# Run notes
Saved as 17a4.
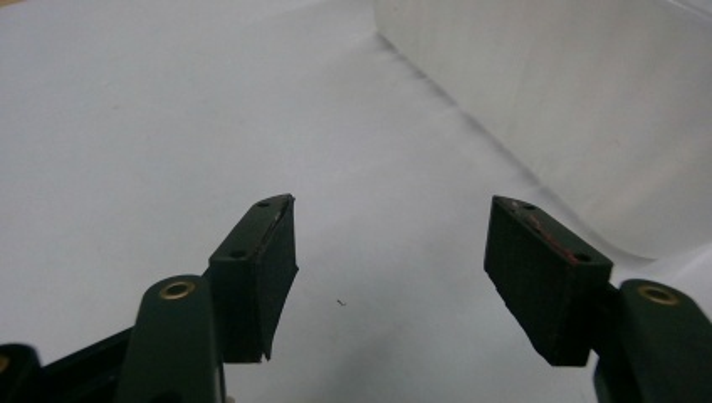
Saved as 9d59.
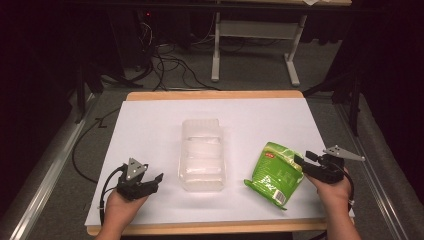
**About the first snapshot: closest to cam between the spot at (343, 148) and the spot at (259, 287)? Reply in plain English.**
The spot at (259, 287) is nearer the lens.

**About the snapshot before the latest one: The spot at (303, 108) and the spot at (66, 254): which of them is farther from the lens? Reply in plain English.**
It would be the spot at (303, 108).

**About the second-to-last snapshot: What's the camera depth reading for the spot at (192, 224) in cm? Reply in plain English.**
That's 17.4 cm.

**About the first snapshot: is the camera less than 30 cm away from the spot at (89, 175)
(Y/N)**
Y

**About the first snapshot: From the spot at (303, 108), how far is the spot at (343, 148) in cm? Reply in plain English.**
It's about 4.0 cm.

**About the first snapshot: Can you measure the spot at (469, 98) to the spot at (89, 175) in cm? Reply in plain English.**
approx 20.5 cm

